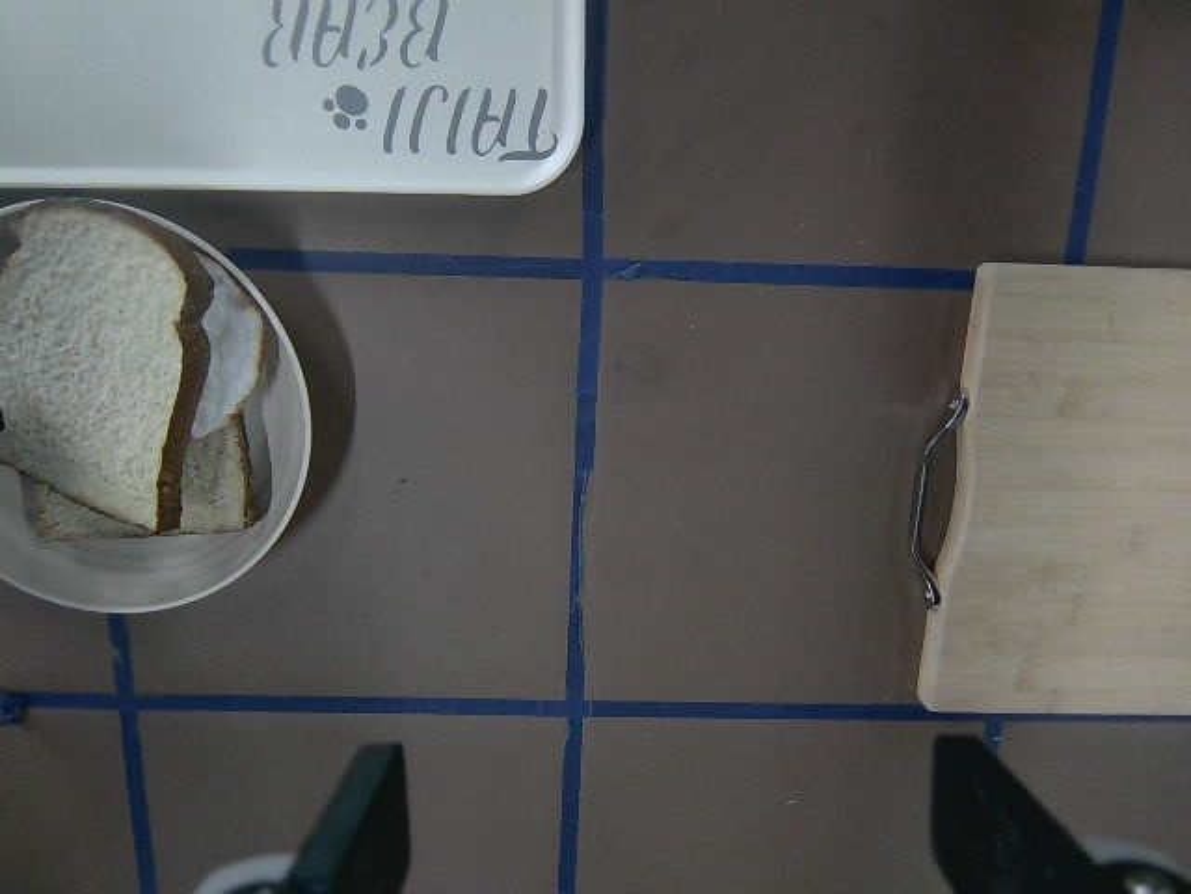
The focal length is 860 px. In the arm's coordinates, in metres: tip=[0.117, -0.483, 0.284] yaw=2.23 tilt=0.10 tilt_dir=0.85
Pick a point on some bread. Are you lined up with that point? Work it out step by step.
Bread: pixel (105, 297)
Going straight down, the gripper lands at: (613, 452)
Error right in the picture ≈ -0.227 m
Error up in the picture ≈ 0.085 m
Picture right, in the arm's axes = (cos(yaw), sin(yaw)) = (cos(2.23), sin(2.23)) = (-0.612, 0.790)
Picture up, in the arm's axes = (-sin(yaw), cos(yaw)) = (-0.790, -0.612)
Move = error right · picture right + error up · picture up = -0.227 · (-0.612, 0.790) + 0.085 · (-0.790, -0.612) = (0.072, -0.231) m
Target = tip + move = (0.117, -0.483) + (0.072, -0.231) = (0.189, -0.714) m
Length of the move = √(0.072² + (-0.231)²) = 0.242 m
Lined up (within 0.02 m)? 0.242 ≥ 0.02, so no
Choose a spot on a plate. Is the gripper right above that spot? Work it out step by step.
Plate: pixel (146, 572)
Going straight down, the gripper lands at: (613, 452)
Error right in the picture ≈ -0.242 m
Error up in the picture ≈ -0.056 m
Picture right, in the arm's axes = (cos(yaw), sin(yaw)) = (cos(2.23), sin(2.23)) = (-0.612, 0.790)
Picture up, in the arm's axes = (-sin(yaw), cos(yaw)) = (-0.790, -0.612)
Move = error right · picture right + error up · picture up = -0.242 · (-0.612, 0.790) + (-0.056) · (-0.790, -0.612) = (0.192, -0.157) m
Target = tip + move = (0.117, -0.483) + (0.192, -0.157) = (0.309, -0.640) m
Length of the move = √(0.192² + (-0.157)²) = 0.248 m
Lined up (within 0.02 m)? 0.248 ≥ 0.02, so no
